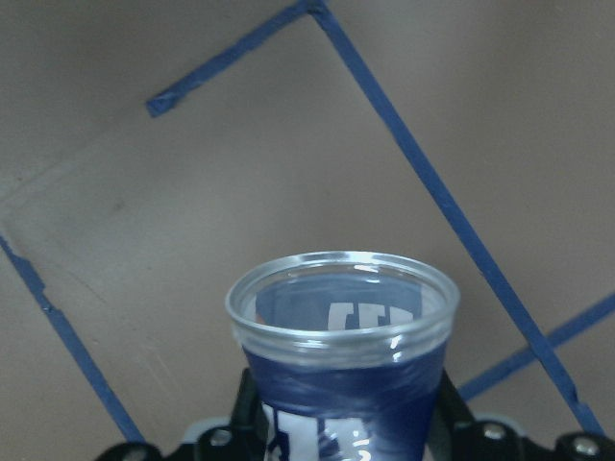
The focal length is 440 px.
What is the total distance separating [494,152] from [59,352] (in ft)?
0.955

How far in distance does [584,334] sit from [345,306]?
176mm

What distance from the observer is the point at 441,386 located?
12.9cm

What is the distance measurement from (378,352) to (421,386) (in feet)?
0.057

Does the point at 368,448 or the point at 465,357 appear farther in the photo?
the point at 465,357

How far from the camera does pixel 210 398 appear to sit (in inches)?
10.66

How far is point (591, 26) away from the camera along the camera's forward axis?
256 mm

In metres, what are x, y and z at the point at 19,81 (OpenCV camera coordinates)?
(-0.181, -0.090, 0.272)

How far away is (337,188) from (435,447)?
175mm

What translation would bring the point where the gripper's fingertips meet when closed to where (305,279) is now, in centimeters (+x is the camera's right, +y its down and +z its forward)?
(-1.4, -4.0, 1.3)

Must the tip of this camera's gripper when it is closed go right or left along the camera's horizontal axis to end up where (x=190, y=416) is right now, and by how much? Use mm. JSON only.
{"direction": "left", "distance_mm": 86}

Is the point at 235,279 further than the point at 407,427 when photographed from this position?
Yes

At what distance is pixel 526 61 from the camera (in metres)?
0.258

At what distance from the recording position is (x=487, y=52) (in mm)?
259

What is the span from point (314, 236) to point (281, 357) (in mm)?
150

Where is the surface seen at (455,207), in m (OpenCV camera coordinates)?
(0.084, -0.012, 0.262)

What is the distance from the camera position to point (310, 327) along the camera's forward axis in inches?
6.60

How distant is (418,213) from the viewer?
263 millimetres

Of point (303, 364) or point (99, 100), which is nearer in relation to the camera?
point (303, 364)

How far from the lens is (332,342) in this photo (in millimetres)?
116

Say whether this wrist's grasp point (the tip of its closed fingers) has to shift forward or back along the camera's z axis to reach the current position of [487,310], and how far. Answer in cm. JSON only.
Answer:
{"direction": "forward", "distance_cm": 10.3}

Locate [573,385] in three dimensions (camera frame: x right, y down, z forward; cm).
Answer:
(15.4, 9.4, 26.1)

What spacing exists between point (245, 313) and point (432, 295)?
0.227 ft

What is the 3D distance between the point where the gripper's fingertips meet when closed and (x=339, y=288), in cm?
3.8

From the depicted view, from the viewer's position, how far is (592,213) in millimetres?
258
